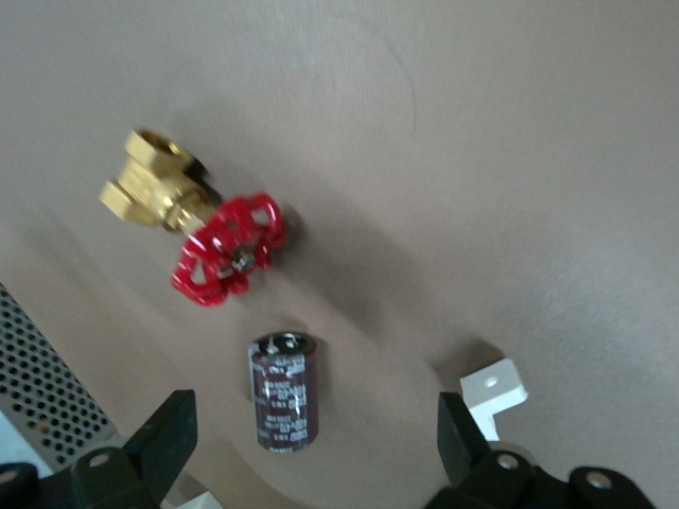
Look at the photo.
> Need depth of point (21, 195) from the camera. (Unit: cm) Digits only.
19.9
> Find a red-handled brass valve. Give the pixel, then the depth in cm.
(228, 249), 14.8 centimetres
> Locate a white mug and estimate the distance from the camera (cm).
can't see any white mug
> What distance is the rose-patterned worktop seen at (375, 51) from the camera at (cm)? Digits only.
not in the image
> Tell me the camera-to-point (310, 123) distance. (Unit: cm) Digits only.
17.4
